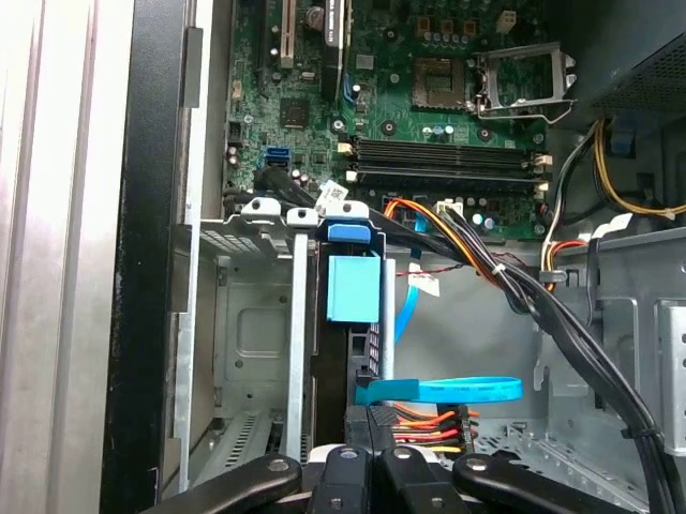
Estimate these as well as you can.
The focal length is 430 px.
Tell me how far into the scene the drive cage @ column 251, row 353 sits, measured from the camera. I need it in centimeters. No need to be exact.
32 cm.
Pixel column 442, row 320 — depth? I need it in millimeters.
337 mm.
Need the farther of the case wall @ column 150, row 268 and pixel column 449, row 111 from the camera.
Pixel column 449, row 111.
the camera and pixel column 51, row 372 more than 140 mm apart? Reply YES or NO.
YES.
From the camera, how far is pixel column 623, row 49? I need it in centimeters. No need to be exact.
26 cm.
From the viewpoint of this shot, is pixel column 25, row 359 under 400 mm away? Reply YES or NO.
YES.
